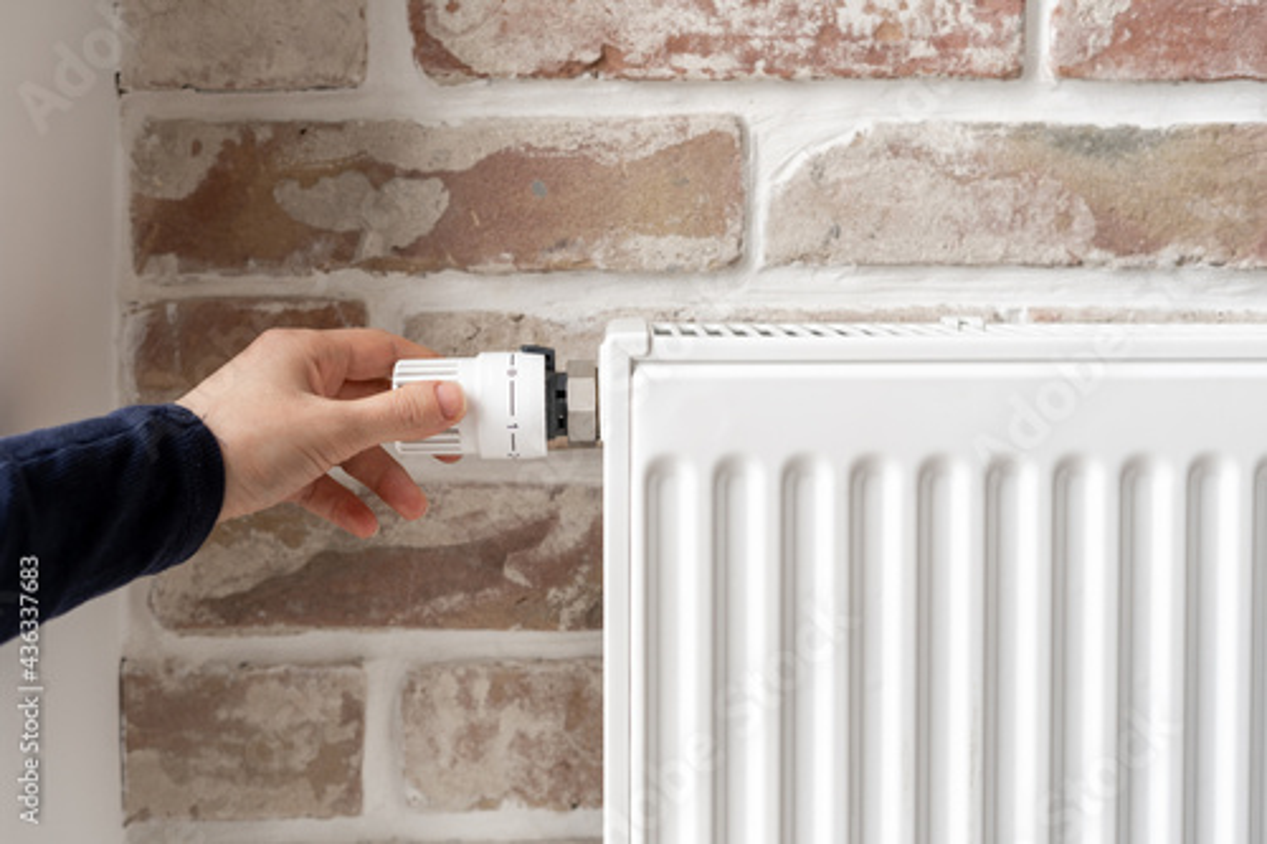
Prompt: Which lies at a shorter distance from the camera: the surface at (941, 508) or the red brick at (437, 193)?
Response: surface at (941, 508)

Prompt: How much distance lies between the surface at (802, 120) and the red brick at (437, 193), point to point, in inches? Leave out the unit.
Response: 6.3

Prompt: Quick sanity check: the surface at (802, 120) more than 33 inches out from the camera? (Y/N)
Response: N

